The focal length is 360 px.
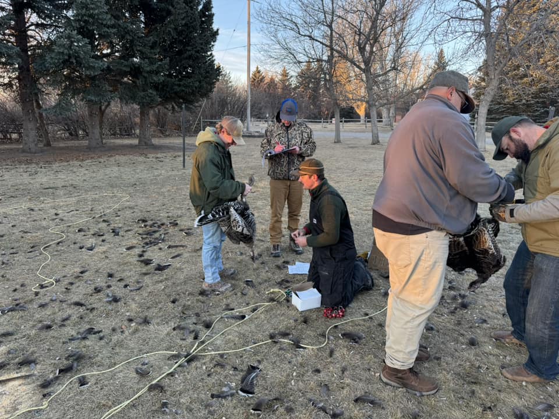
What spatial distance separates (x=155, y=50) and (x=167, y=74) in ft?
5.18

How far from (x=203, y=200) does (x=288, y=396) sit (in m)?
1.91

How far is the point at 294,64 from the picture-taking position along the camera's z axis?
21.0m

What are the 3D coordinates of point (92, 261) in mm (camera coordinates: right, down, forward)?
(-2355, 656, 4520)

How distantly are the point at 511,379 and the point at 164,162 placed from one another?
12718mm

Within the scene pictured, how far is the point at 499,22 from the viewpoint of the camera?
46.1ft

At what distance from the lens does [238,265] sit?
14.8 feet

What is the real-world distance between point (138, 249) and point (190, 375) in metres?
2.73

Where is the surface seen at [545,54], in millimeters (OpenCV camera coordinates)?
(10579, -6139, 14266)

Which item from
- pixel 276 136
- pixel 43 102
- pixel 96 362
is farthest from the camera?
pixel 43 102

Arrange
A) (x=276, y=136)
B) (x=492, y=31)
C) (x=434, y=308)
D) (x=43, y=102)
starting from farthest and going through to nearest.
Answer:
(x=43, y=102)
(x=492, y=31)
(x=276, y=136)
(x=434, y=308)

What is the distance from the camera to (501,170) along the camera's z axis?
11133 mm

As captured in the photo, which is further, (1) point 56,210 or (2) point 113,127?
(2) point 113,127

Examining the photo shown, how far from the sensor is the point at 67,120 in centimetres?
2139

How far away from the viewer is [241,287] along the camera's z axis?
12.8ft

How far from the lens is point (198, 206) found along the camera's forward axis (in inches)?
140

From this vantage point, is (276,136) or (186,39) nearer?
(276,136)

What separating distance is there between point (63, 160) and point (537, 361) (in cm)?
1476

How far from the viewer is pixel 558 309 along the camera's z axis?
2240 mm

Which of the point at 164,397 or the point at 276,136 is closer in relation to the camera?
the point at 164,397

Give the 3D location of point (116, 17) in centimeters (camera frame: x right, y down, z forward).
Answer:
(-648, -767, 1431)

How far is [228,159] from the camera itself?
141 inches

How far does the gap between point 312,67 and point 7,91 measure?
16.0 metres
